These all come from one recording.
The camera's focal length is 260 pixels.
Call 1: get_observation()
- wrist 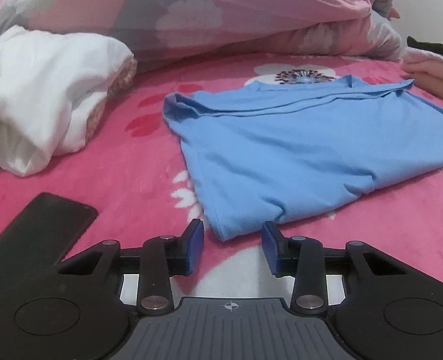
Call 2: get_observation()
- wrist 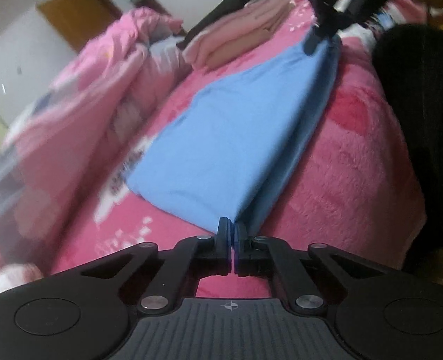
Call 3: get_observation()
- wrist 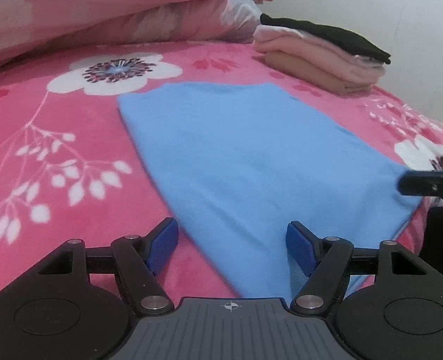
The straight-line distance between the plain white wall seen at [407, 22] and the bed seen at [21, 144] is 157.7 centimeters.
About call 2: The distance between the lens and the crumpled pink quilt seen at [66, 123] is 52.7 centimeters.
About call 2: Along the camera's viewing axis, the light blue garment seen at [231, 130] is 26.7 centimeters out.
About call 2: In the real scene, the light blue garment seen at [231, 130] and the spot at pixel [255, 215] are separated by 11.9 centimeters, point to point.
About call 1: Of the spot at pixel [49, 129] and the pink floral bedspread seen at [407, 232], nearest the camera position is the pink floral bedspread seen at [407, 232].
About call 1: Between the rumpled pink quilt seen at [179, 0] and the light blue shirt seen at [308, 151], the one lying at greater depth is the rumpled pink quilt.
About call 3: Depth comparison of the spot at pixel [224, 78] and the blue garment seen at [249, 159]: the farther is the spot at pixel [224, 78].
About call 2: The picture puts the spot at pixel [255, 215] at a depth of 17.4 centimeters.
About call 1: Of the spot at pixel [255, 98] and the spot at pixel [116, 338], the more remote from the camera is the spot at pixel [255, 98].
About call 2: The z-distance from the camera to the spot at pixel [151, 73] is 80.2 centimeters.
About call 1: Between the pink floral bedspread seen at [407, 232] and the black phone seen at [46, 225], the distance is 27.0 centimeters.
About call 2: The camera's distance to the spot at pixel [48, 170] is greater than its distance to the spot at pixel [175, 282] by 44.0 centimeters.
